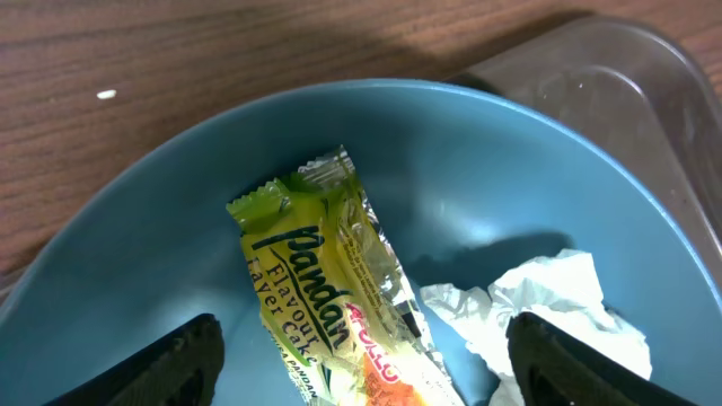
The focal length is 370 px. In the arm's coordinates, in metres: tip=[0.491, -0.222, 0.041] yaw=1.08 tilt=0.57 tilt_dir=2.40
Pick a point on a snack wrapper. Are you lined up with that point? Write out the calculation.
Snack wrapper: at (342, 317)
Going straight down, the gripper lands at: (351, 317)
Offset right in the image ~ -0.002 m
Offset up in the image ~ 0.000 m
Image right, in the arm's axes = (cos(yaw), sin(yaw)) = (cos(1.08), sin(1.08)) = (0.471, 0.882)
Image up, in the arm's axes = (-sin(yaw), cos(yaw)) = (-0.882, 0.471)
Move = offset right * image right + offset up * image up = -0.002 * (0.471, 0.882) + 0.000 * (-0.882, 0.471) = (-0.001, -0.002) m
Target = tip + move = (0.491, -0.222) + (-0.001, -0.002) = (0.490, -0.224) m
Distance to move = sqrt((-0.001)**2 + (-0.002)**2) = 0.002 m
Lined up (within 0.02 m)? 0.002 < 0.02, so yes
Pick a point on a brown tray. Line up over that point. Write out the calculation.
Brown tray: at (600, 73)
Going straight down, the gripper lands at: (351, 317)
Offset right in the image ~ 0.111 m
Offset up in the image ~ 0.097 m
Image right, in the arm's axes = (cos(yaw), sin(yaw)) = (cos(1.08), sin(1.08)) = (0.471, 0.882)
Image up, in the arm's axes = (-sin(yaw), cos(yaw)) = (-0.882, 0.471)
Move = offset right * image right + offset up * image up = 0.111 * (0.471, 0.882) + 0.097 * (-0.882, 0.471) = (-0.033, 0.144) m
Target = tip + move = (0.491, -0.222) + (-0.033, 0.144) = (0.458, -0.078) m
Distance to move = sqrt((-0.033)**2 + 0.144**2) = 0.148 m
Lined up already (within 0.02 m)? 0.148 >= 0.02, so no
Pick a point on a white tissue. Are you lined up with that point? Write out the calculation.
White tissue: at (549, 288)
Going straight down, the gripper lands at: (351, 317)
Offset right in the image ~ 0.066 m
Offset up in the image ~ 0.008 m
Image right, in the arm's axes = (cos(yaw), sin(yaw)) = (cos(1.08), sin(1.08)) = (0.471, 0.882)
Image up, in the arm's axes = (-sin(yaw), cos(yaw)) = (-0.882, 0.471)
Move = offset right * image right + offset up * image up = 0.066 * (0.471, 0.882) + 0.008 * (-0.882, 0.471) = (0.024, 0.062) m
Target = tip + move = (0.491, -0.222) + (0.024, 0.062) = (0.515, -0.160) m
Distance to move = sqrt(0.024**2 + 0.062**2) = 0.066 m
Lined up (within 0.02 m)? 0.066 >= 0.02, so no
